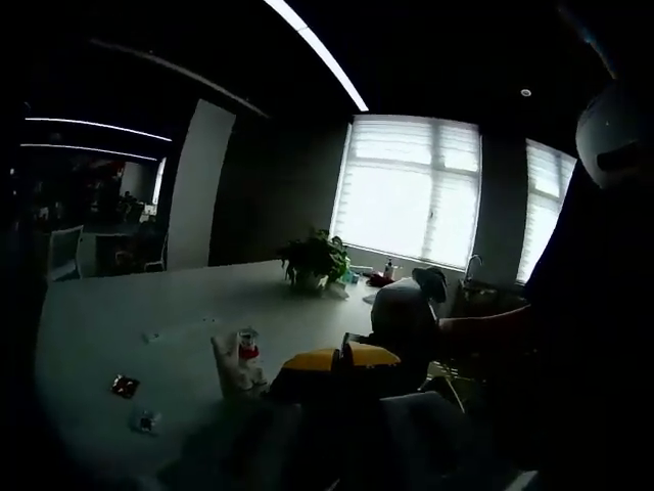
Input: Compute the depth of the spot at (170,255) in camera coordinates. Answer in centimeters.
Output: about 228.3 cm
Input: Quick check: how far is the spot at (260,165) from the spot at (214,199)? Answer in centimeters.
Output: about 98.6 cm
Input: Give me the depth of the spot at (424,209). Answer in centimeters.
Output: about 231.1 cm
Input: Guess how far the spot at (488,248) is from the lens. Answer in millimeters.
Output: about 1923 mm
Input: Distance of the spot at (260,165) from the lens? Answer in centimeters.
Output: about 326.5 cm
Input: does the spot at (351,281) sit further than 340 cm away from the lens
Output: no
